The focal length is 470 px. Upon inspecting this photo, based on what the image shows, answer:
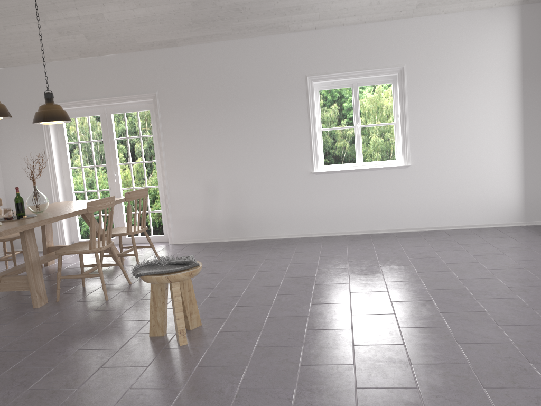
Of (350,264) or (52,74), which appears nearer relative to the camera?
(350,264)

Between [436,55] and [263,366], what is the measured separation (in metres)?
4.58

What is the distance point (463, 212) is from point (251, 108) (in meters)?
3.02

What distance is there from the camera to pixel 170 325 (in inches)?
136

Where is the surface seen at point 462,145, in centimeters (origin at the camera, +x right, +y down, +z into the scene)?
(238, -71, 581)

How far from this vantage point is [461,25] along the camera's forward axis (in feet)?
18.5

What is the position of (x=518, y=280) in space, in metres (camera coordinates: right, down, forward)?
(2.00, 0.63, 3.79)

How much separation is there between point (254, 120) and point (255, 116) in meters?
0.05

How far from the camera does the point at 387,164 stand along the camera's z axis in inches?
242

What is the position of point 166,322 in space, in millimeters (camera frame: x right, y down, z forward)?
(-727, 834, 3279)

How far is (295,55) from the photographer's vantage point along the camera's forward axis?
5961 mm

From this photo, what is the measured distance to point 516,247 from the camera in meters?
4.83

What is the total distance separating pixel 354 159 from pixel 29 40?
4530mm

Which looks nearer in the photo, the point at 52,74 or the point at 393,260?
the point at 393,260

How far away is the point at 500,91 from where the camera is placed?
5668 millimetres

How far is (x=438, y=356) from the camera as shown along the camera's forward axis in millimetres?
2622

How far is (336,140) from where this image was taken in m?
6.23

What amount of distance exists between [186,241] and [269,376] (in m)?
4.14

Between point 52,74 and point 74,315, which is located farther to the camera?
point 52,74

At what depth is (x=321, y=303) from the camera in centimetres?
365

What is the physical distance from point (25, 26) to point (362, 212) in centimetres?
490

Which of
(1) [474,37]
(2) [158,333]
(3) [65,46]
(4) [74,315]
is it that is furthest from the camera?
(3) [65,46]

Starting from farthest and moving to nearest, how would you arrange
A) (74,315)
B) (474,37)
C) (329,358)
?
(474,37), (74,315), (329,358)
